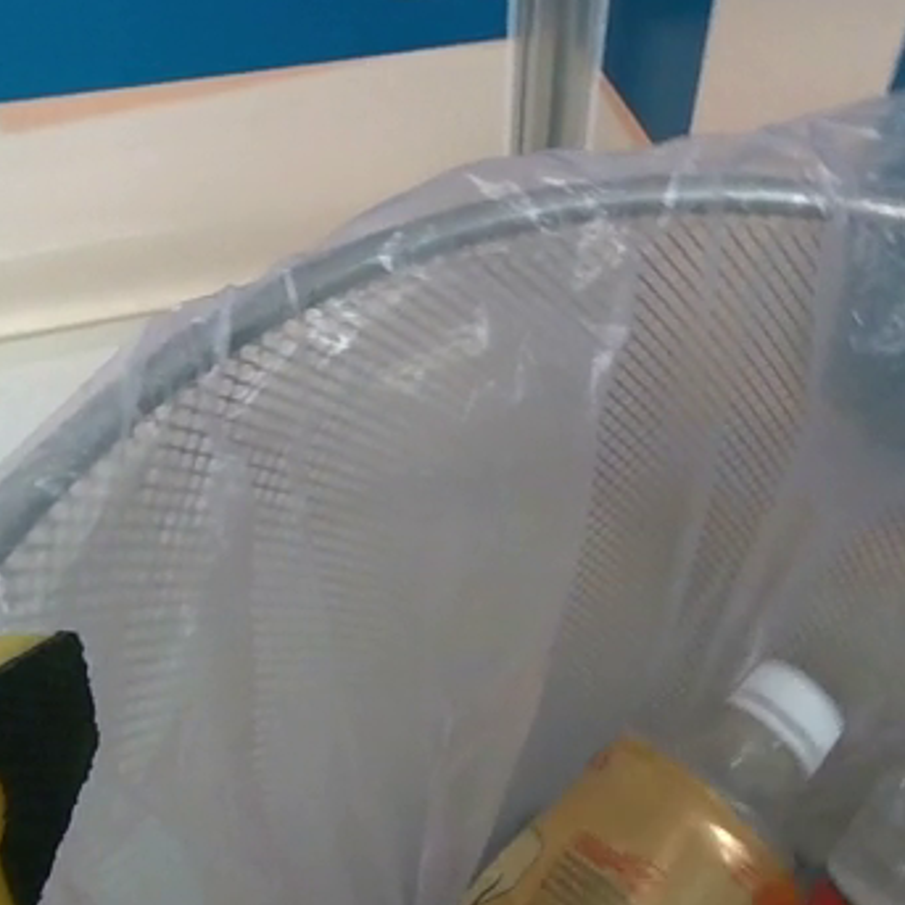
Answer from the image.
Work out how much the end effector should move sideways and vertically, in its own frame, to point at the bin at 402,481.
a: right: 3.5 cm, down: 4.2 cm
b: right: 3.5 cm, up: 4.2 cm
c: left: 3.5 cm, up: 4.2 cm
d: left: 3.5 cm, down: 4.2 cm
d
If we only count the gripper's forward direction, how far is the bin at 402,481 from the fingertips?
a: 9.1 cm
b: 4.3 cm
a
